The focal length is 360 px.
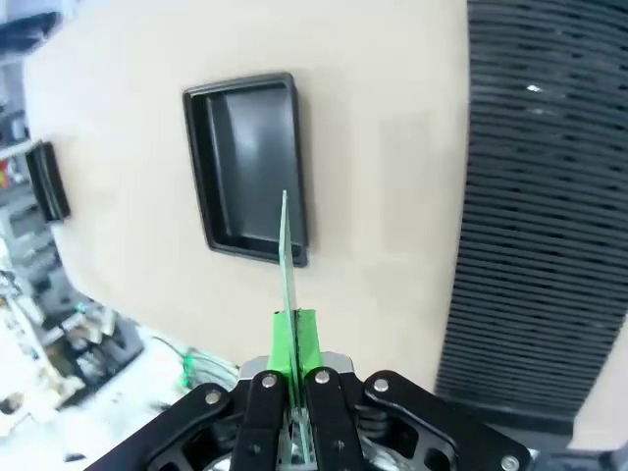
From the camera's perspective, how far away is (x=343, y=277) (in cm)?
38.2

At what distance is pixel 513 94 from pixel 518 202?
0.086 meters

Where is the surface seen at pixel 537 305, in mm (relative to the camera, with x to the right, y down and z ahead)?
(200, 55, 275)

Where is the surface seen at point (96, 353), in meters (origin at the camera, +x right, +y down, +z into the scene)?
(-2.164, 1.083, 2.947)

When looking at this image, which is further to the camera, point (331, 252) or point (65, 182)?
point (65, 182)

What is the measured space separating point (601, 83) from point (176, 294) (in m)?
0.604

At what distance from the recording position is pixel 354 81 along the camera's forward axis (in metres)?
0.292

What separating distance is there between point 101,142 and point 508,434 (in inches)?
27.54

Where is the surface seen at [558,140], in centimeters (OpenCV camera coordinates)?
(18.5, -7.9, 21.8)

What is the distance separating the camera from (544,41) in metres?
0.194

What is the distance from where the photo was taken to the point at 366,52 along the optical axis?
0.905 ft

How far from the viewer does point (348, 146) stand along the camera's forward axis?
320 mm

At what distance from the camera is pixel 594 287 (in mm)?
243

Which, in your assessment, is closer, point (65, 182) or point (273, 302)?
point (273, 302)

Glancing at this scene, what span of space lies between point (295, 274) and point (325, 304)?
49 millimetres

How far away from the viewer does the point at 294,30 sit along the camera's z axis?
29.4 centimetres

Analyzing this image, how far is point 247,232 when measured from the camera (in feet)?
1.366

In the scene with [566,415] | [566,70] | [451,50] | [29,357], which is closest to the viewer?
[566,70]

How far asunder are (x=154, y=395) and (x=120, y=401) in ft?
0.348

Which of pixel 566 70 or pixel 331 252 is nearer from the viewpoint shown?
pixel 566 70

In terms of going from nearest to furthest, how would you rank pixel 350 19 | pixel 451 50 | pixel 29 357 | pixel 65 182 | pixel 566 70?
pixel 566 70 < pixel 451 50 < pixel 350 19 < pixel 65 182 < pixel 29 357

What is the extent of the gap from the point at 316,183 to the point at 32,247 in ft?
7.513

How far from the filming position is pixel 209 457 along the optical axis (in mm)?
95
